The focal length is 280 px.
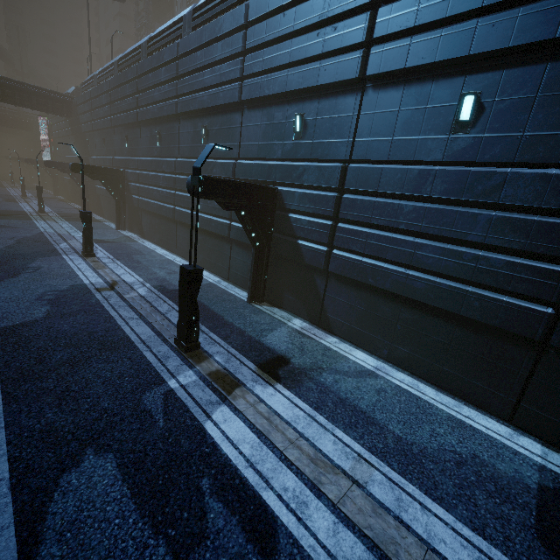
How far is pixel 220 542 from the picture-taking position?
3.87 m

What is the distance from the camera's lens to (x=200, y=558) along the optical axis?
3.67 meters

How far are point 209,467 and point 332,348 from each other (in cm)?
552

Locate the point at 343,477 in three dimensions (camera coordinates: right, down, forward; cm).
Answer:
(113, 353, 501)

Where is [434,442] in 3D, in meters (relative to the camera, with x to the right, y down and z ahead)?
(3.37, 3.54, 6.10)

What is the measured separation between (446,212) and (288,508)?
24.0 ft

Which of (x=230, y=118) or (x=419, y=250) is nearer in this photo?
(x=419, y=250)

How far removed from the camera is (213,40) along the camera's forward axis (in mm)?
13125

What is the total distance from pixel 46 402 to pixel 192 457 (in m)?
3.33

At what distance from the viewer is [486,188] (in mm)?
6590

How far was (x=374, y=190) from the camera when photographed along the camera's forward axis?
848cm

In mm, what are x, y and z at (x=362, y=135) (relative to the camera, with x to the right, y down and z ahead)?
(2584, -4525, 8750)

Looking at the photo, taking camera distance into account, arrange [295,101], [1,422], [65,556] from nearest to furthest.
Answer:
[65,556] < [1,422] < [295,101]

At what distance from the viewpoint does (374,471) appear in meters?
5.23

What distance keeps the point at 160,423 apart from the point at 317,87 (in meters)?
10.8

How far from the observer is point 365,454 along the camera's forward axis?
5562mm

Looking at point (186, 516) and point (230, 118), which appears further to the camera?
point (230, 118)

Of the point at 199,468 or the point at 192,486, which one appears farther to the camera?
the point at 199,468

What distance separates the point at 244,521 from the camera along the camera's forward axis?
416 centimetres

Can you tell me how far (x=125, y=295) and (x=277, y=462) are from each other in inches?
358

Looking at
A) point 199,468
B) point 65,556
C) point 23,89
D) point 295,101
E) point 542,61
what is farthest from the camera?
point 23,89

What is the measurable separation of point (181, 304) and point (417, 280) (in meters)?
6.66

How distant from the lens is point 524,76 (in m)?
6.07
